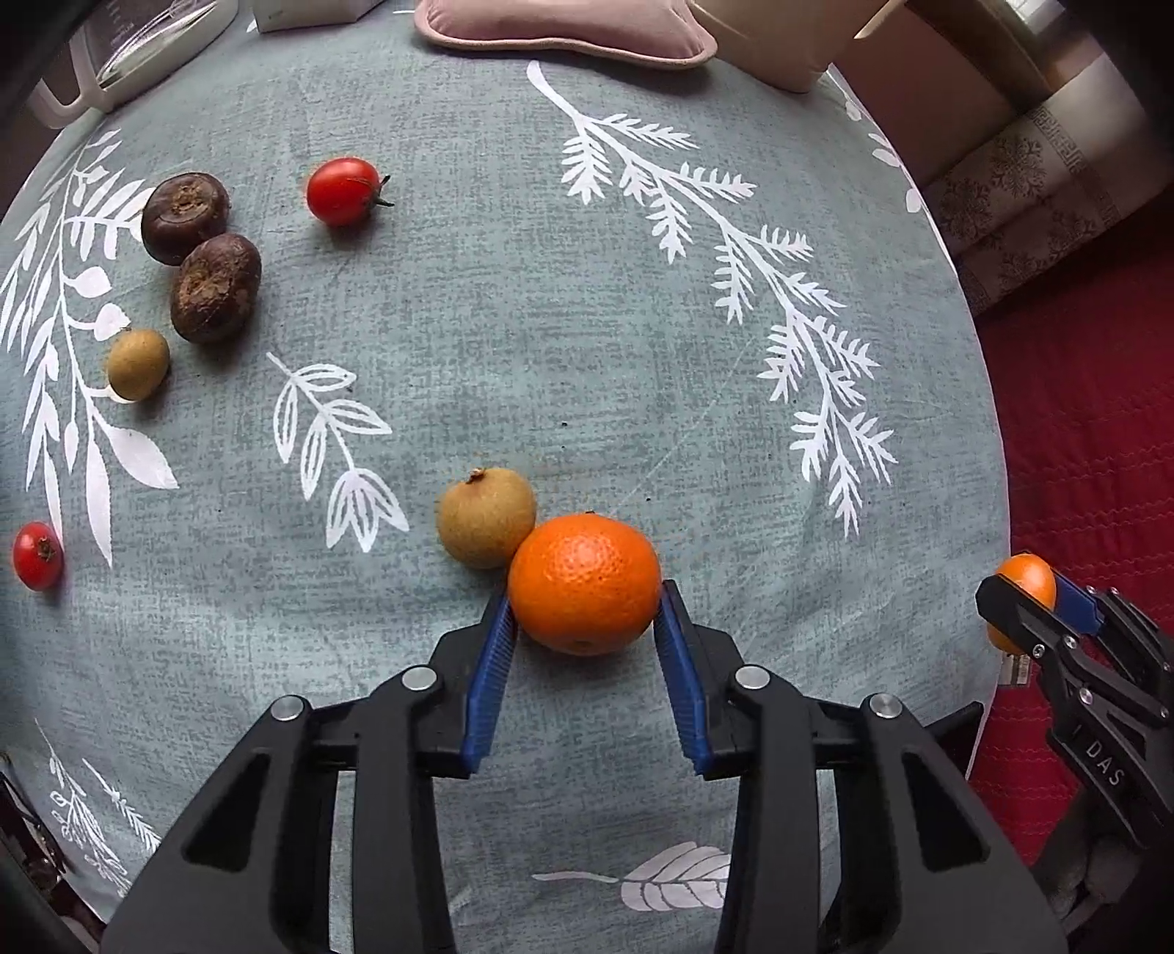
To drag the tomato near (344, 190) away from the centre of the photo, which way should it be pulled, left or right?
left
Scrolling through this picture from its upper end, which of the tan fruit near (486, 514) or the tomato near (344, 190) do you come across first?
the tomato
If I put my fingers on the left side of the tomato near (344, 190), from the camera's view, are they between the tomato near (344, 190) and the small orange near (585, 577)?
no
